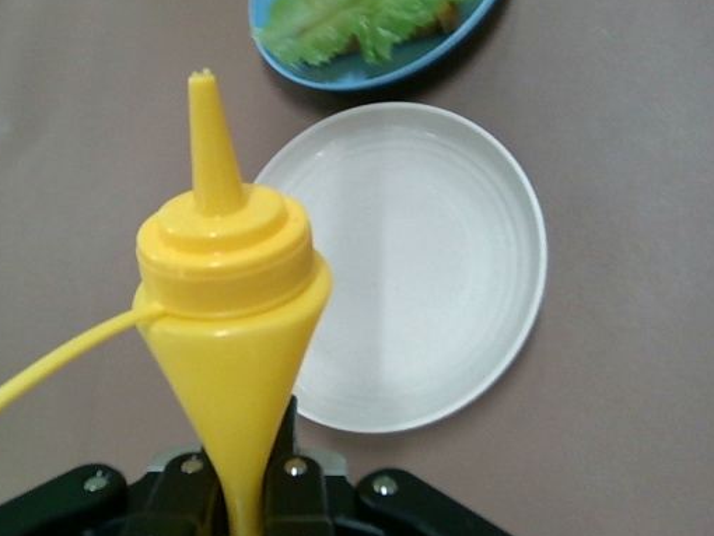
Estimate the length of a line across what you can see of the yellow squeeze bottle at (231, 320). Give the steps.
True span ≈ 3.7 cm
Edges: (135, 296), (309, 340)
Span in the image = √((309 − 135)² + (340 − 296)²) = 179 px
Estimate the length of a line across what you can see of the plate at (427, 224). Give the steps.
True span ≈ 19.0 cm
Edges: (382, 104), (439, 419)
Span in the image = √((439 − 382)² + (419 − 104)²) = 320 px
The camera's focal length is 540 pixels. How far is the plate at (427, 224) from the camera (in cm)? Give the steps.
Distance = focal length × true span / span in the image = 540 × 19.0 / 320 = 32.1 cm
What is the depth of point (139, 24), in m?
0.519
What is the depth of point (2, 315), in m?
0.503
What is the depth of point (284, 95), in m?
0.414
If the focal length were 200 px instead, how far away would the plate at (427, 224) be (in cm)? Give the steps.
Distance = focal length × true span / span in the image = 200 × 19.0 / 320 = 11.9 cm
